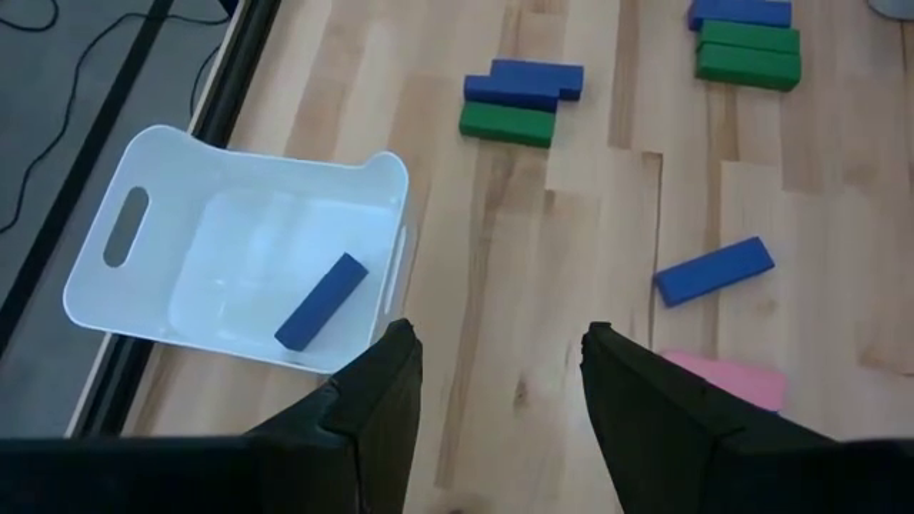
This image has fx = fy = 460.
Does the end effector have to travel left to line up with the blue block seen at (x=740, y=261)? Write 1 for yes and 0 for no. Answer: 0
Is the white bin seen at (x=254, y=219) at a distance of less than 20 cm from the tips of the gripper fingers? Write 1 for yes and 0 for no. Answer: 0
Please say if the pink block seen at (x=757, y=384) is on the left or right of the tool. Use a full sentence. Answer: With respect to the fingers, the pink block seen at (x=757, y=384) is located on the right.
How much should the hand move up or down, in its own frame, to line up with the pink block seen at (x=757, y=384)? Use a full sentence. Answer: Aligning the fingers with the pink block seen at (x=757, y=384), as seen in the wrist camera, takes a vertical move of 11.7 cm down.
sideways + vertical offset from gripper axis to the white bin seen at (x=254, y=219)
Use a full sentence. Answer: Aligning the claw with the white bin seen at (x=254, y=219) in the end effector's frame takes 17.5 cm left and 3.8 cm down.
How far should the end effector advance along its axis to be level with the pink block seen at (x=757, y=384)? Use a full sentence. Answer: To be level with the pink block seen at (x=757, y=384), the gripper must still advance 15.1 cm.
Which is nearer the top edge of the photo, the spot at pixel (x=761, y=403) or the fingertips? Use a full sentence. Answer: The fingertips are nearer the top of the photo than the spot at pixel (x=761, y=403).
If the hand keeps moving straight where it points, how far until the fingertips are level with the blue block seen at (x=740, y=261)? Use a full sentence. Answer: Only counting the approach direction, the blue block seen at (x=740, y=261) is forward of the fingertip plane by 20.0 cm.
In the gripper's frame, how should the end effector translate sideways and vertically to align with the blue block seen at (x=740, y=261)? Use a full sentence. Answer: The in-plane displacement from the gripper axis to the blue block seen at (x=740, y=261) amounts to 18.0 cm right and 5.3 cm down.
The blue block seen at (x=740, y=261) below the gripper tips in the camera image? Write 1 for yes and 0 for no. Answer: 0.
